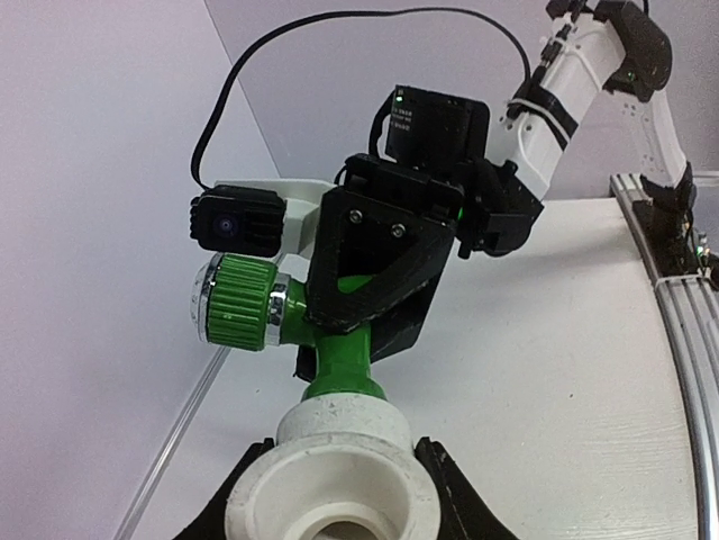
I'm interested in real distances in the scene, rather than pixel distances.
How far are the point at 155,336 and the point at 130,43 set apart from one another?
49.0 cm

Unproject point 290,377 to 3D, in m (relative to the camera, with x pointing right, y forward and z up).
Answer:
(-0.092, 0.567, -0.176)

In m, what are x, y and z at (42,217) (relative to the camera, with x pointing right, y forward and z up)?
(-0.401, 0.385, 0.059)

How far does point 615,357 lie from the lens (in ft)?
1.344

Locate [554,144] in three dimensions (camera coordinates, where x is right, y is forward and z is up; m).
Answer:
(0.170, 0.276, 0.098)

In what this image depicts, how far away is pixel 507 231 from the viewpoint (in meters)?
0.274

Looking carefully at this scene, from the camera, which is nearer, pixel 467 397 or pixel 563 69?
pixel 563 69

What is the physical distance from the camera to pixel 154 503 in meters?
0.440

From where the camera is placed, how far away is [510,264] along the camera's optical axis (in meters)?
0.600

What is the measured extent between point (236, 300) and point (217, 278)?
1.2 centimetres

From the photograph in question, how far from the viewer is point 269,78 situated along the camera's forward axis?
737mm

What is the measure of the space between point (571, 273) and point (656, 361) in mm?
204

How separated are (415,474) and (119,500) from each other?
615 millimetres

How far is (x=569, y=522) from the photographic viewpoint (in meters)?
0.288

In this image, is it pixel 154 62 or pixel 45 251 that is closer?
pixel 45 251

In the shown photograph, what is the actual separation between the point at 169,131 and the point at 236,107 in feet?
0.677

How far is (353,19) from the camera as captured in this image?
612mm

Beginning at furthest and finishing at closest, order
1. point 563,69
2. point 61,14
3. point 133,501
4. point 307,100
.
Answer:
1. point 307,100
2. point 133,501
3. point 61,14
4. point 563,69

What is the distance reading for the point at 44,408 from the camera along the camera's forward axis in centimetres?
36.4

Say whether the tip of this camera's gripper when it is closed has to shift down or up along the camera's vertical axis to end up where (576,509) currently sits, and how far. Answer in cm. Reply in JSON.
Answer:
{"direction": "down", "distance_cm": 20.6}

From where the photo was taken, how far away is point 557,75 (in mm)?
259

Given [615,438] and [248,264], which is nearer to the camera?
[248,264]

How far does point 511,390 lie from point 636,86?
38.7 centimetres

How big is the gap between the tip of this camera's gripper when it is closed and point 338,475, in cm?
2.2

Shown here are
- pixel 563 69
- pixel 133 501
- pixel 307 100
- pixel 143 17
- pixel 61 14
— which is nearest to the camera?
pixel 563 69

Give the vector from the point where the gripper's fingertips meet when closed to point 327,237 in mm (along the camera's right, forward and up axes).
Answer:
(-10, 74, 63)

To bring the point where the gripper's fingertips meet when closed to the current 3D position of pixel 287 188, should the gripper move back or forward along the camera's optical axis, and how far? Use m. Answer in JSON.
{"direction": "forward", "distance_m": 0.129}
